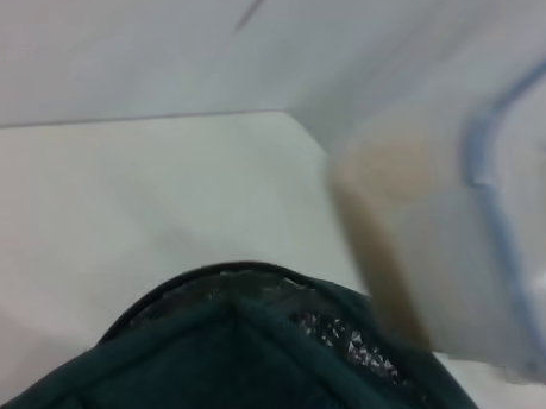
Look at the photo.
> Tell me how far into the scene pixel (x=274, y=39) sits, measured from the camera. [meters] Digits only.
0.677
> Kindly provide the distance between pixel (x=23, y=146) and pixel (x=187, y=81). [meters] Digits only.
0.171
> what depth is pixel (x=23, y=146) at
[meters] Digits only.
0.503
> Please report the distance between the lens and pixel (x=193, y=27). [meters] Digits only.
0.561
> Guess how far pixel (x=96, y=75) is from the lens. [meters] Digits only.
0.524
> Find which of pixel (x=187, y=81) and pixel (x=61, y=199) lies farther from the camera.
pixel (x=187, y=81)
> Work out how far pixel (x=193, y=27) is from pixel (x=61, y=199). [meters] Digits only.
0.170
> how far away is pixel (x=159, y=220) from the camera in this shot
[meters] Digits only.
0.548
